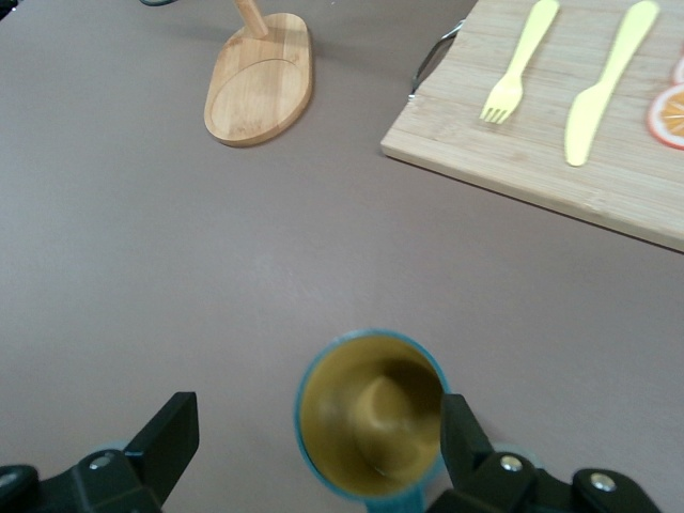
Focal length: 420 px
ok so pixel (221, 466) and the cup seen at (369, 416), which one is further away from the camera in this shot

In terms of distance to the camera, between pixel (221, 466) and the cup seen at (369, 416) the larger belongs to pixel (221, 466).

Estimate the distance from the camera to pixel (151, 292). [inches]

The camera is separated from pixel (151, 292) by 16 in.

How far from the camera would you say pixel (227, 492) is? [inches]

The camera's distance to pixel (227, 492) comes out to 12 in.

